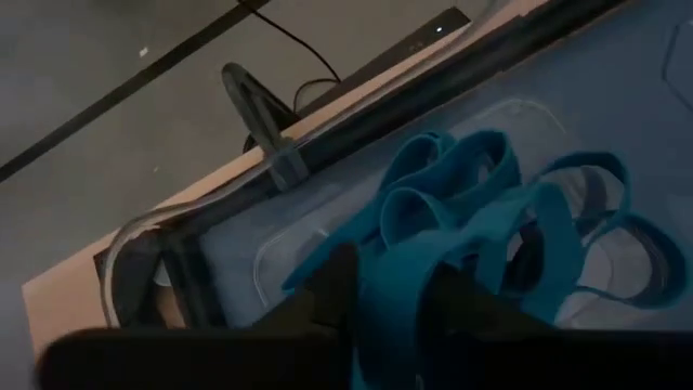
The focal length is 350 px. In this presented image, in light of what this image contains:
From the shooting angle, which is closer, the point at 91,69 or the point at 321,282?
the point at 321,282

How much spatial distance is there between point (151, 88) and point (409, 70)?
5.004 ft

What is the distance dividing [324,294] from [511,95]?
0.205 m

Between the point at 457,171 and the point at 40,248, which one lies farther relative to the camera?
the point at 40,248

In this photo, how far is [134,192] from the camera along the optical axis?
137.8 centimetres

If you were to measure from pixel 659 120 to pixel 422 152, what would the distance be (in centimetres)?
13.4

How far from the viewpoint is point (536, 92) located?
218 millimetres

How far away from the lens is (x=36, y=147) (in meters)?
1.582

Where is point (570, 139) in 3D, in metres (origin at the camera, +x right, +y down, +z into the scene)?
(0.133, -0.035, 0.209)

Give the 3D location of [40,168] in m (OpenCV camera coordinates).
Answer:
(-1.381, -0.133, 1.552)

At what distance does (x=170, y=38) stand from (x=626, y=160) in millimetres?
1675

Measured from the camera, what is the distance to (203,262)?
25.9cm

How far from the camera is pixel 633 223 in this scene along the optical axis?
7.51 inches

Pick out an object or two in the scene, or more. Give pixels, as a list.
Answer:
- teal bands [476,217]

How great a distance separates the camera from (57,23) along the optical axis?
1664 millimetres

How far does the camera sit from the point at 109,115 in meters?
1.481

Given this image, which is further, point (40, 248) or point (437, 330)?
point (40, 248)

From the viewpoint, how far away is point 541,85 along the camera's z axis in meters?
0.218
